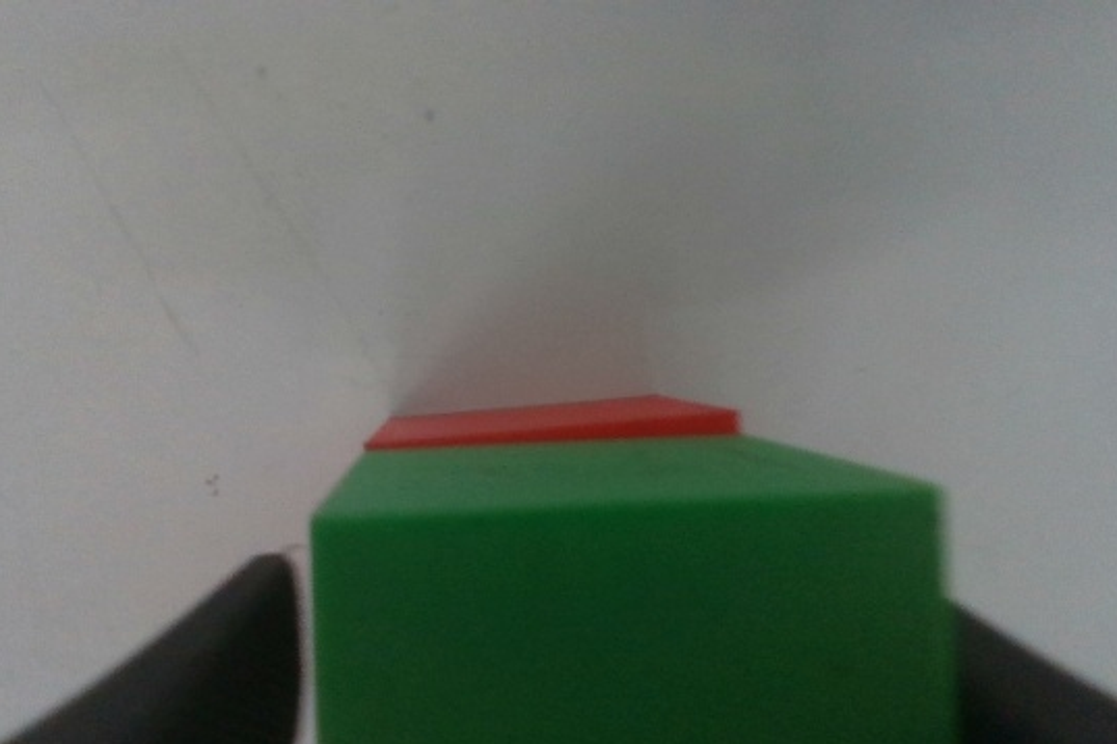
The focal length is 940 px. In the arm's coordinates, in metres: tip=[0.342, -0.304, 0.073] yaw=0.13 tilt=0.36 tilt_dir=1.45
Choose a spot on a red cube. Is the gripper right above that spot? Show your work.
Red cube: pixel (559, 424)
Where the gripper would land: (567, 604)
Error right in the picture ≈ 0.005 m
Error up in the picture ≈ 0.020 m
Picture right, in the arm's axes = (cos(yaw), sin(yaw)) = (cos(0.13), sin(0.13)) = (0.992, 0.130)
Picture up, in the arm's axes = (-sin(yaw), cos(yaw)) = (-0.130, 0.992)
Move = error right · picture right + error up · picture up = 0.005 · (0.992, 0.130) + 0.020 · (-0.130, 0.992) = (0.002, 0.020) m
New position = tip + move = (0.342, -0.304) + (0.002, 0.020) = (0.344, -0.284) m
Length of the move = √(0.002² + 0.020²) = 0.02010 m
Lined up (within 0.02 m)? 0.02010 ≥ 0.02, so no
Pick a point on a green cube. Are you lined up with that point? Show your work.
Green cube: pixel (632, 603)
Where the gripper would land: (567, 604)
Error right in the picture ≈ 0.000 m
Error up in the picture ≈ 0.012 m
Picture right, in the arm's axes = (cos(yaw), sin(yaw)) = (cos(0.13), sin(0.13)) = (0.992, 0.130)
Picture up, in the arm's axes = (-sin(yaw), cos(yaw)) = (-0.130, 0.992)
Move = error right · picture right + error up · picture up = 0.000 · (0.992, 0.130) + 0.012 · (-0.130, 0.992) = (-0.002, 0.012) m
New position = tip + move = (0.342, -0.304) + (-0.002, 0.012) = (0.340, -0.292) m
Length of the move = √((-0.002)² + 0.012²) = 0.012 m
Lined up (within 0.02 m)? 0.012 < 0.02, so yes
